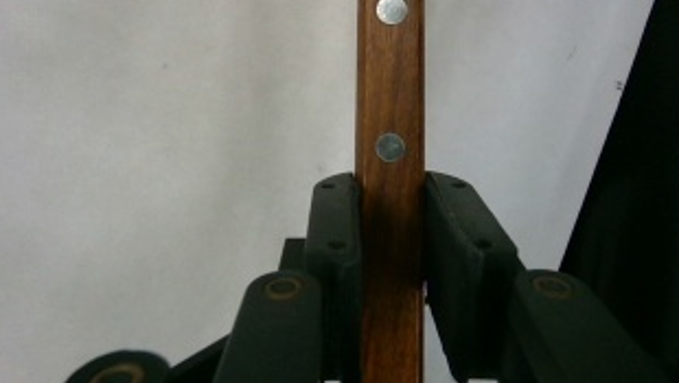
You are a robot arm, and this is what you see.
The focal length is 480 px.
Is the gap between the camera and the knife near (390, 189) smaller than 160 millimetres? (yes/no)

yes

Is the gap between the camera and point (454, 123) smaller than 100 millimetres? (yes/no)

no

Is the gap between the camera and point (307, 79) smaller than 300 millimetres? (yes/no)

yes

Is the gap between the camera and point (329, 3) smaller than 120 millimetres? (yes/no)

no

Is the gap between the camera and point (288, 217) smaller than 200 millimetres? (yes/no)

yes

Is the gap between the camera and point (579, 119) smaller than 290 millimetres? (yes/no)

yes

